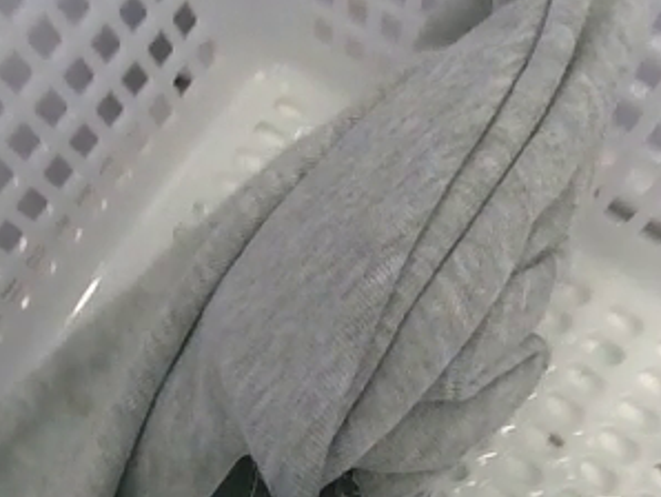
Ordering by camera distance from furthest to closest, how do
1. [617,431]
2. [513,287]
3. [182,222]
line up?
[182,222], [617,431], [513,287]

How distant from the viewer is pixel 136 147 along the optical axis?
24.4 cm

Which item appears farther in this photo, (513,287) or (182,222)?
(182,222)

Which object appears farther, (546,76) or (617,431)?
(617,431)

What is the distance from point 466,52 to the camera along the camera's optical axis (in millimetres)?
152

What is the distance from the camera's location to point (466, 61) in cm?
15.0

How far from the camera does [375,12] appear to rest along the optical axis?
22.3cm

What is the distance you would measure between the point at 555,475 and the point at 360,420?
0.103 meters

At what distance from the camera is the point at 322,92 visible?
25.5cm

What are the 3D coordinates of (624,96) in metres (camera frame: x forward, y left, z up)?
(0.190, -0.064, 0.033)

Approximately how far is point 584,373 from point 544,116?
0.311 feet

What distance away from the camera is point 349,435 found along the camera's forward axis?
12.8 cm

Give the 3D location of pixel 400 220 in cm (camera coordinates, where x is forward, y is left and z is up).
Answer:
(13.7, -1.1, 0.4)

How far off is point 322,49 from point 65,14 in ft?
0.236

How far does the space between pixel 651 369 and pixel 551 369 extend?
25 mm

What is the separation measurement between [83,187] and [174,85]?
38 millimetres

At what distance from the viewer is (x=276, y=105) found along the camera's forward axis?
0.255m

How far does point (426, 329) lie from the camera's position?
133mm

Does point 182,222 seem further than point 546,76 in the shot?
Yes

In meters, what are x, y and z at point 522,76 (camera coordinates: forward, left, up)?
(0.147, -0.032, 0.028)

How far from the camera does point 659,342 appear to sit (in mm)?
220

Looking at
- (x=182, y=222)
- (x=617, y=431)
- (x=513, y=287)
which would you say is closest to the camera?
(x=513, y=287)

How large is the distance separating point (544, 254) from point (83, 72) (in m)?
0.128
